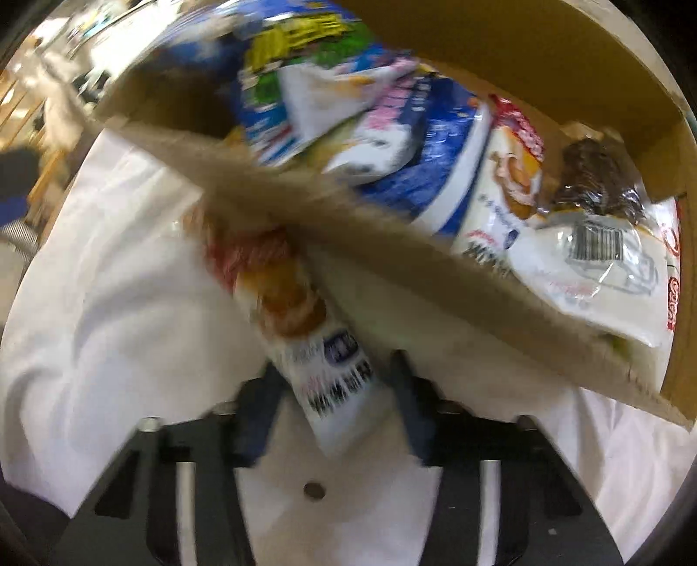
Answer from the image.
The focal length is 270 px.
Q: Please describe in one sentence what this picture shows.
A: A black two-fingered gripper is positioned around a red and white packet on a white cloth, beside an open cardboard box holding several colourful packets.
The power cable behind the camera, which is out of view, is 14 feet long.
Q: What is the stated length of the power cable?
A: 14 feet
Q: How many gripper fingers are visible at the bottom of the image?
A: Two fingers
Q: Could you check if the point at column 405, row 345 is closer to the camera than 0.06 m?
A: no
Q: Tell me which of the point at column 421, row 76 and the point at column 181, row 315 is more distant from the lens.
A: the point at column 181, row 315
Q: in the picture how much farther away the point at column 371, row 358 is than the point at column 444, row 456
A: 0.043 m
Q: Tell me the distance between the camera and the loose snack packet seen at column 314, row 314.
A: 0.105 m
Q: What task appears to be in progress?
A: Moving packets into or out of a container
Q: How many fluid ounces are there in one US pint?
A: There are 16 US fluid ounces in one US pint.
